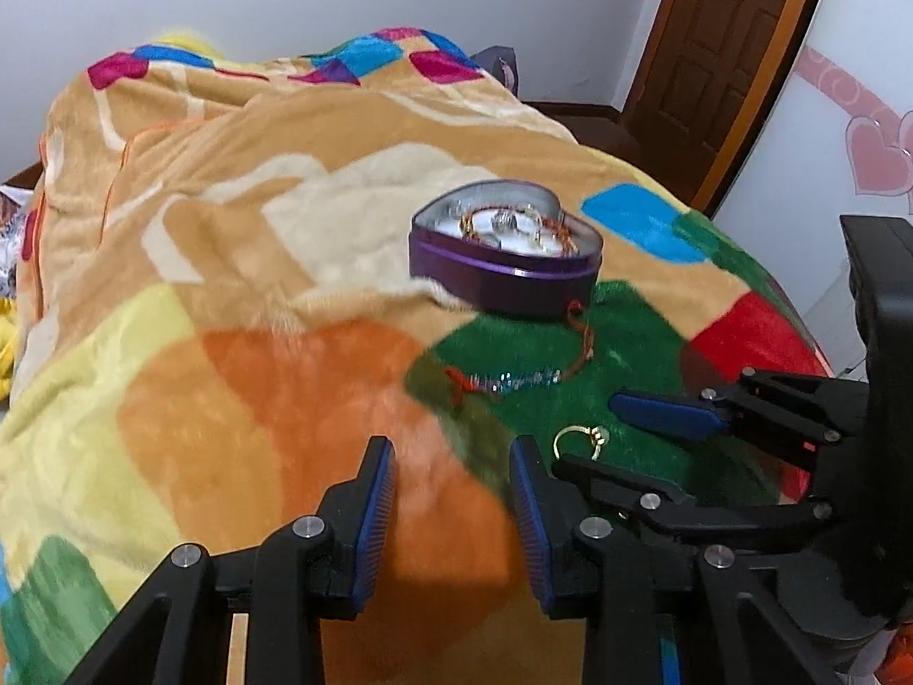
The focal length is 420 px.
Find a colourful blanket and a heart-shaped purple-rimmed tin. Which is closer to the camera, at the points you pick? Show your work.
Colourful blanket: at (224, 312), depth ≈ 16.1 cm
Heart-shaped purple-rimmed tin: at (496, 280), depth ≈ 19.6 cm
Comparison: 16.1 < 19.6
Closer: colourful blanket
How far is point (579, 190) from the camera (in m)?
0.302
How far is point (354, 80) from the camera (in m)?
0.599
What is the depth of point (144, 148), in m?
0.344
